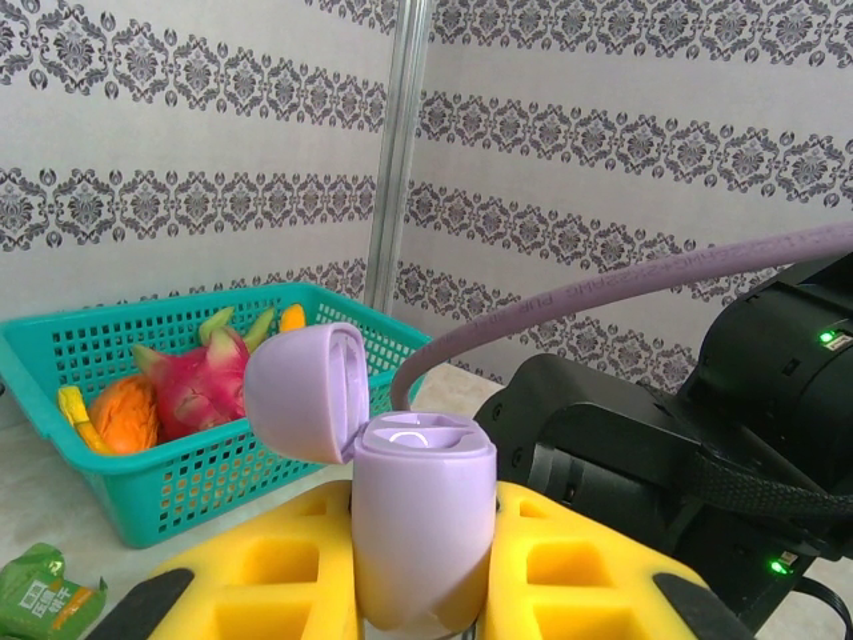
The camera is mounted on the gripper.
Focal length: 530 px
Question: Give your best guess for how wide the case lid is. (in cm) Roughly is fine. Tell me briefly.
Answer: 2 centimetres or so.

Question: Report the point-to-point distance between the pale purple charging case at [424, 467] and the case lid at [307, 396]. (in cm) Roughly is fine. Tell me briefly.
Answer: About 2 centimetres.

